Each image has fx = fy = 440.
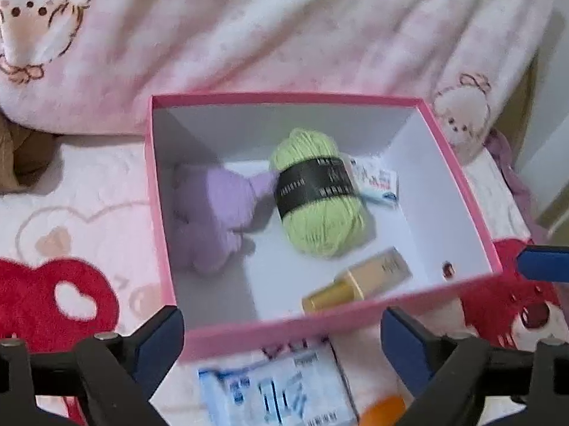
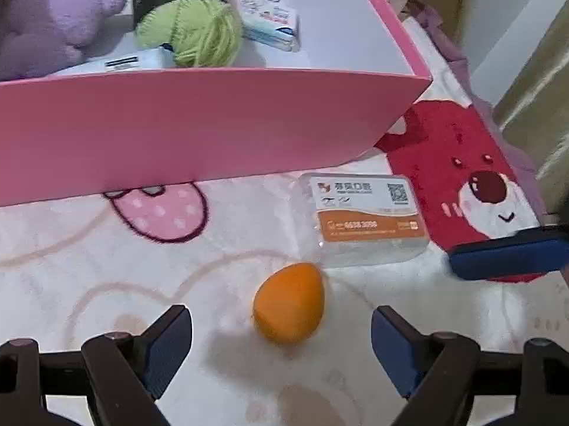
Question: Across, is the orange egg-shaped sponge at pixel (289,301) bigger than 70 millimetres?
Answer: Nope

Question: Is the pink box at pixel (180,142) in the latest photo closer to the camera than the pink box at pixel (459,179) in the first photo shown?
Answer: Yep

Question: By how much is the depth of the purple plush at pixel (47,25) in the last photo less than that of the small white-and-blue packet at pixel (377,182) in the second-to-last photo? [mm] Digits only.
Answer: 212

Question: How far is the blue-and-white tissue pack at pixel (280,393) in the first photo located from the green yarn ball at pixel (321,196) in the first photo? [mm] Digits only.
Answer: 172

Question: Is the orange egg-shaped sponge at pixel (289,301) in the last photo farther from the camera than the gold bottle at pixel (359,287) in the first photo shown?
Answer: Nope

